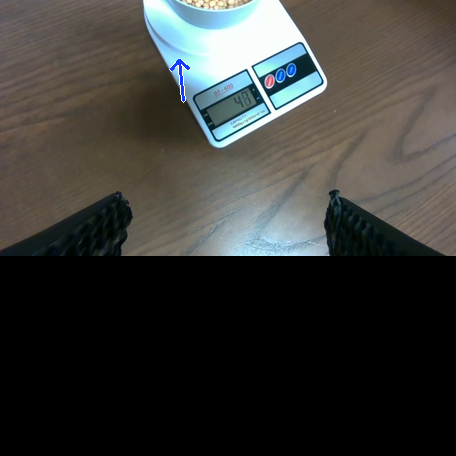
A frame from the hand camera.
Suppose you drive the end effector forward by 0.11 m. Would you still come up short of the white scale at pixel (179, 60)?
Yes.
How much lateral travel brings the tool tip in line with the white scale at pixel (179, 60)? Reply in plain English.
The arm's lateral step to align the jaws with the white scale at pixel (179, 60) is 0.054 m left.
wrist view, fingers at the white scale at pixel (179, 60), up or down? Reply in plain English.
Pointing the TCP at the white scale at pixel (179, 60) means moving it in the image up.
